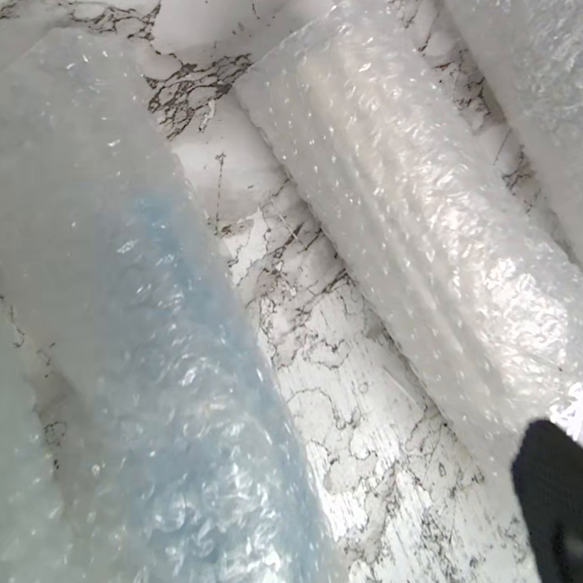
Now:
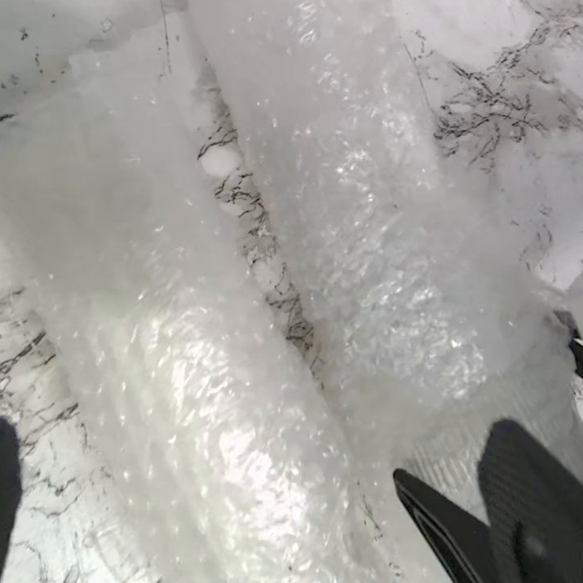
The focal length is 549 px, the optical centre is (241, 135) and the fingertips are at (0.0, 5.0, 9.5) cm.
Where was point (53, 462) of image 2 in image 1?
[326, 327]
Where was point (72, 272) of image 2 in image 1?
[353, 152]
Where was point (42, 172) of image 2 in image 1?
[317, 77]
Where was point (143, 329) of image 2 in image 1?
[420, 186]
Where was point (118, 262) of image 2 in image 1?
[391, 138]
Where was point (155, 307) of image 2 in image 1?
[426, 168]
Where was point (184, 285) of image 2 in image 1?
[445, 149]
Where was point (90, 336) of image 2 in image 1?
[371, 201]
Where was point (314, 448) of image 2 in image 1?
[563, 275]
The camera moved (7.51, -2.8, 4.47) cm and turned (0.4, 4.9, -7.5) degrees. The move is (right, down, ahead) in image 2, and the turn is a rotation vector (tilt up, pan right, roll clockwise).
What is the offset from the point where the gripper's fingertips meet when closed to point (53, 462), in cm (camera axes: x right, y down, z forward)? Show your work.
Match in image 1: (326, 327)
Lens distortion: small
Corrected for the turn = (326, 327) rotated by (-0.4, -4.9, 7.5) degrees = (253, 336)
Disparity in x = 253 - 53 = 200 px
Pixels from centre = 253 - 241 = 12 px
Depth = (focal length × move right - pixels from centre × move ahead) / disparity = (549 × 7.51 - 12 × 4.47) / 200 = (4122.99 - 53.64) / 200 = 4069.35 / 200 = 20.3 cm
Right of the camera ≈ -7.0 cm
Down from the camera ≈ 11.3 cm
From the fingertips = (right, down, depth) - fingertips = (-7.0, 11.3, 20.3) - (0.0, 5.0, 9.5) = (-7.0, 6.3, 10.8) cm
Would closing now pinch that exact spot? no
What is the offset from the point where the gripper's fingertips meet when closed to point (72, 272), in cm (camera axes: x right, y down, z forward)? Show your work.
Match in image 1: (353, 152)
Lens distortion: small
Corrected for the turn = (353, 152) rotated by (-0.4, -4.9, 7.5) degrees = (302, 167)
Disparity in x = 302 - 72 = 230 px
Pixels from centre = 302 - 241 = 61 px
Depth = (focal length × move right - pixels from centre × move ahead) / disparity = (549 × 7.51 - 61 × 4.47) / 230 = (4122.99 - 272.67) / 230 = 3850.32 / 230 = 16.7 cm
Right of the camera ≈ -5.1 cm
Down from the camera ≈ 3.9 cm
From the fingertips = (right, down, depth) - fingertips = (-5.1, 3.9, 16.7) - (0.0, 5.0, 9.5) = (-5.1, -1.1, 7.2) cm
Would closing now pinch that exact spot? no
